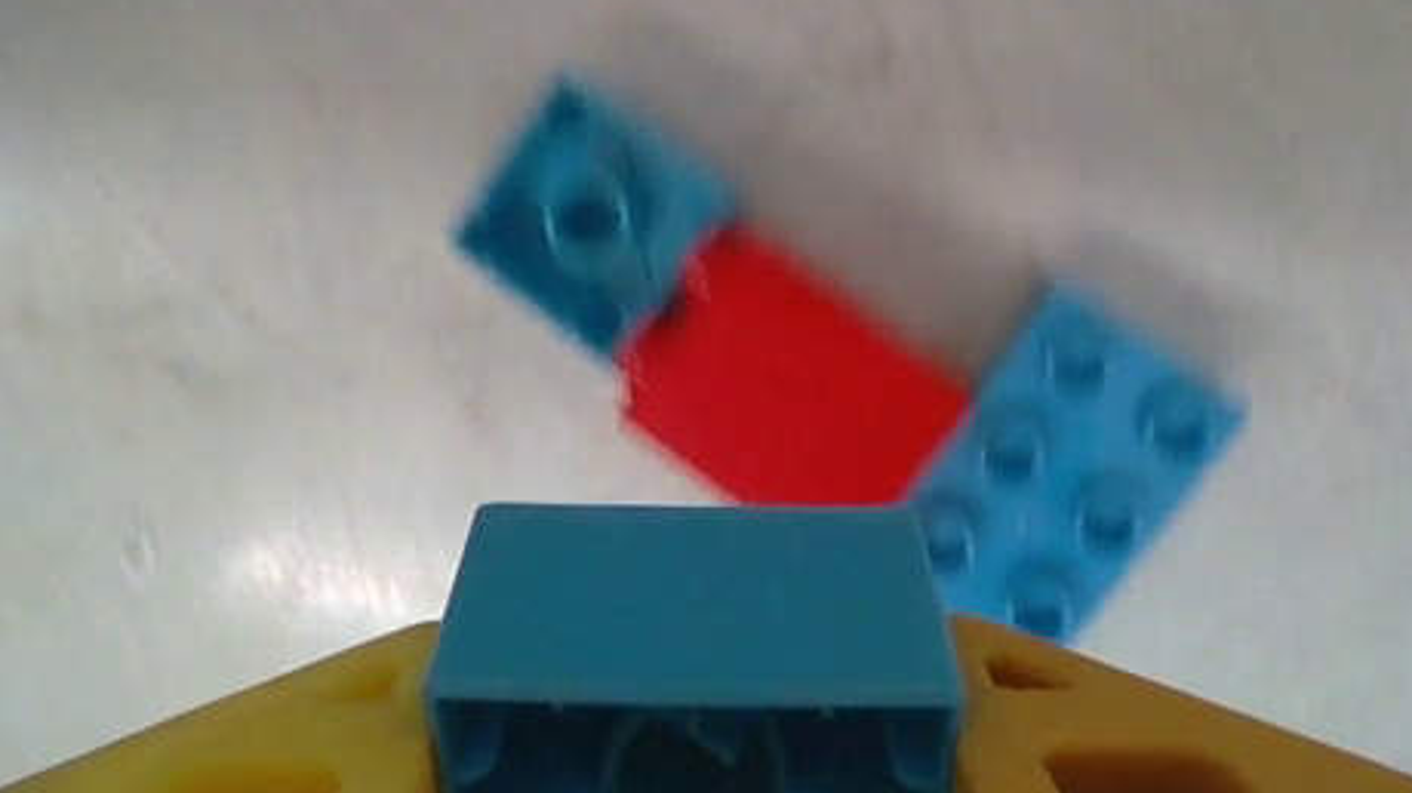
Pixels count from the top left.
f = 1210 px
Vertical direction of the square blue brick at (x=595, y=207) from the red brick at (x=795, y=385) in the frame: up
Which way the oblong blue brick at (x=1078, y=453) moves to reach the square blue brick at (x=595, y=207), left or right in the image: left.
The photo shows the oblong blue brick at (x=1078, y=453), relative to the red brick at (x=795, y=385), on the right.
